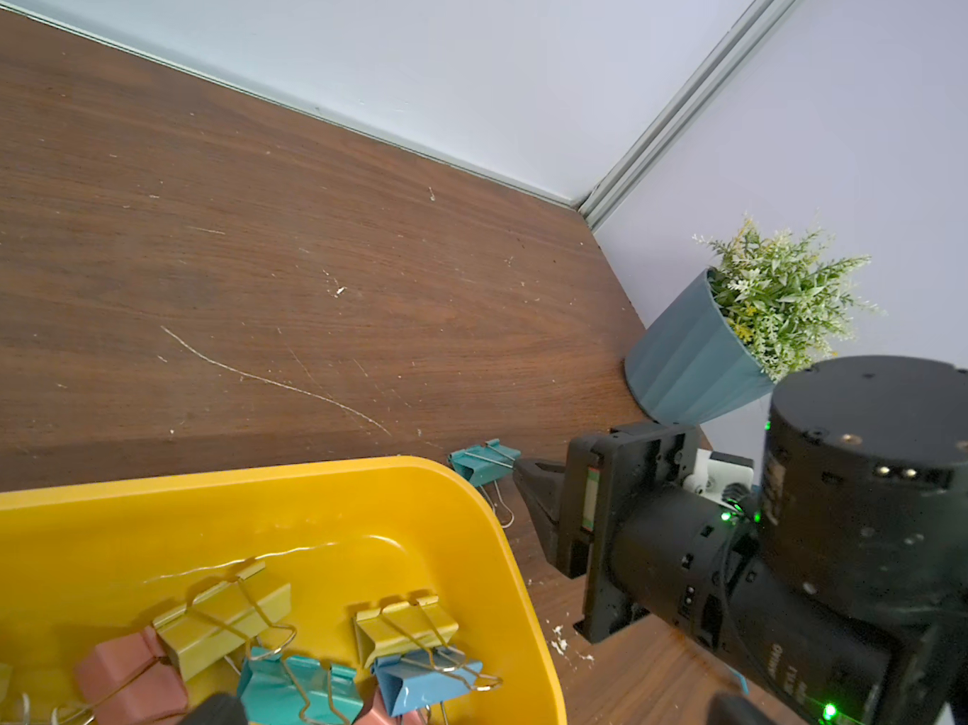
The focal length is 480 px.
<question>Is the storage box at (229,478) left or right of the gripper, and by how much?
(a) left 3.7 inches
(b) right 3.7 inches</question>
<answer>a</answer>
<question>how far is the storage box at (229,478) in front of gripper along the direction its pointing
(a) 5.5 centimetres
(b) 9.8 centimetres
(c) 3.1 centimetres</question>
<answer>b</answer>
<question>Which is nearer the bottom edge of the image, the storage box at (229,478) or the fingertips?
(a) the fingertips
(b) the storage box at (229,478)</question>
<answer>a</answer>
